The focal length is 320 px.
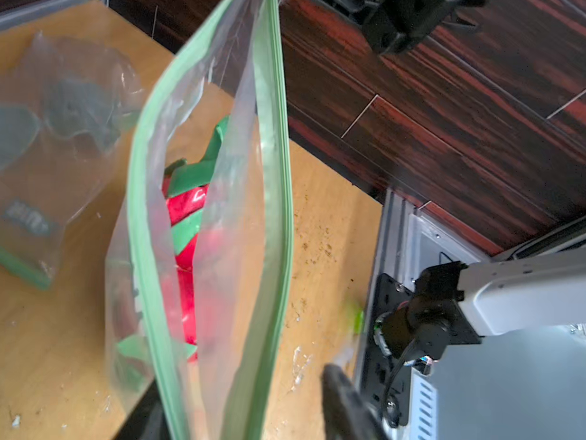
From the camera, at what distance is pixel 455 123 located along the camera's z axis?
1.960ft

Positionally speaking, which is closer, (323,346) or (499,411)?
(323,346)

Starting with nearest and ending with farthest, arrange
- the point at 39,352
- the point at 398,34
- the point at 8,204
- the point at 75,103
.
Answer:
the point at 398,34
the point at 39,352
the point at 8,204
the point at 75,103

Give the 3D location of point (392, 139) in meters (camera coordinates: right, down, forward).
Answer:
(0.185, -0.146, 0.645)

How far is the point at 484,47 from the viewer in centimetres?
51.2

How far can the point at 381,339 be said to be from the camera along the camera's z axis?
0.50 m

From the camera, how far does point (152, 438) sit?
0.224ft

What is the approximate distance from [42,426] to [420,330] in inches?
16.20

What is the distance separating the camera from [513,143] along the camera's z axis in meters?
0.60

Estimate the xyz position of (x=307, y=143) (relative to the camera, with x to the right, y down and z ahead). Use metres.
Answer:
(0.027, -0.157, 0.699)

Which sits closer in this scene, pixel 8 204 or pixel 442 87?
pixel 8 204

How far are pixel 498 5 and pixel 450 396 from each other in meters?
0.53

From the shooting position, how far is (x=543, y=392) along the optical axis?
0.64 metres

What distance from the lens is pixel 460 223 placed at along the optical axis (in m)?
0.74

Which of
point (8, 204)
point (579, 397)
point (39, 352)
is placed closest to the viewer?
point (39, 352)

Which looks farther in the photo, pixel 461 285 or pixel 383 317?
pixel 383 317

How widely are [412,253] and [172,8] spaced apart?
64.6 cm

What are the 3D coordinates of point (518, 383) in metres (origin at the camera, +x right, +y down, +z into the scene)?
(0.367, 0.252, 0.619)

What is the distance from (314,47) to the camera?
1.848 feet

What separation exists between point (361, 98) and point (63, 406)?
23.67 inches

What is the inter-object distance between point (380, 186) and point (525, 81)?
0.28 m

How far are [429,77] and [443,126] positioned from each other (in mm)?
90

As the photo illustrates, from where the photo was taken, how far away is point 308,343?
0.45 metres
